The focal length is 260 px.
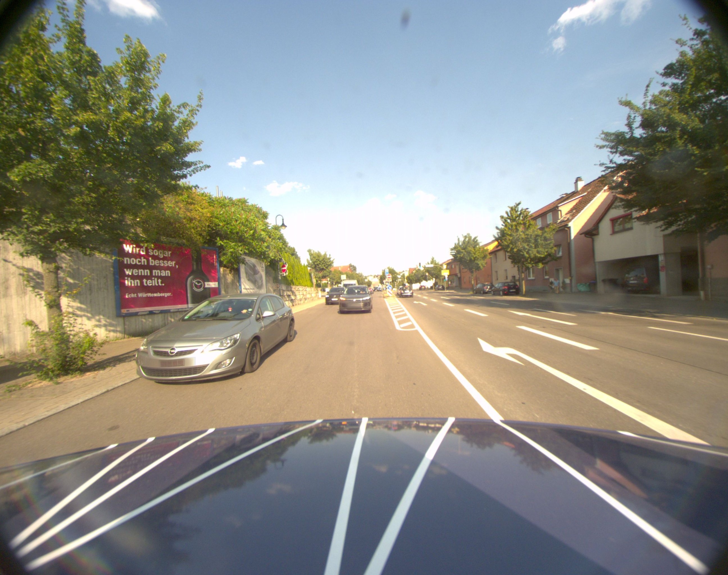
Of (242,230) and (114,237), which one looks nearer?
(114,237)

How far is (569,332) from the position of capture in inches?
325

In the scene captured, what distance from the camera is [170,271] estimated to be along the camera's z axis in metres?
10.1

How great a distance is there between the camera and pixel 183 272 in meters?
10.5

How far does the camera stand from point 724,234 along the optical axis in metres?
9.48

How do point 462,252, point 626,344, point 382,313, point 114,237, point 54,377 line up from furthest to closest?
1. point 462,252
2. point 382,313
3. point 626,344
4. point 114,237
5. point 54,377

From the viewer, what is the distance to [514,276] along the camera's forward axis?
32.7m

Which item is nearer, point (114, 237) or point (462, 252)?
point (114, 237)

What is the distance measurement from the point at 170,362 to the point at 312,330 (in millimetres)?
6417

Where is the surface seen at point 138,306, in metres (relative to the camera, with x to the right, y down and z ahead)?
(-8.04, 0.56, 9.04)

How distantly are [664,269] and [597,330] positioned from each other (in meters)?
11.1

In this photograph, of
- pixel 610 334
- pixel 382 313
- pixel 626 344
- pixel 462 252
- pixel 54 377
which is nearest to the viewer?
pixel 54 377

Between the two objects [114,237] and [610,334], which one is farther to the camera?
[610,334]

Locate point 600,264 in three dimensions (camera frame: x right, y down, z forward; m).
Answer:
(17.29, -1.92, 18.78)

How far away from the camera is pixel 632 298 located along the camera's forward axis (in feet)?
54.0

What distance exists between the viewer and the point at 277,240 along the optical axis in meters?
17.6

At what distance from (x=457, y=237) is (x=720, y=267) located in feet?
90.1

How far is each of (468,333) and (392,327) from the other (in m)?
2.96

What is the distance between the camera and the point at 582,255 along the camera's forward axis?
21669mm

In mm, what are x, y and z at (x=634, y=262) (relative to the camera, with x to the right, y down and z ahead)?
(19734, -2055, 18762)

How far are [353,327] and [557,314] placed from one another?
10.6 m

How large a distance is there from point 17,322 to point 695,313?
23.6 m

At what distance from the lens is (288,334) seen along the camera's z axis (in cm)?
744
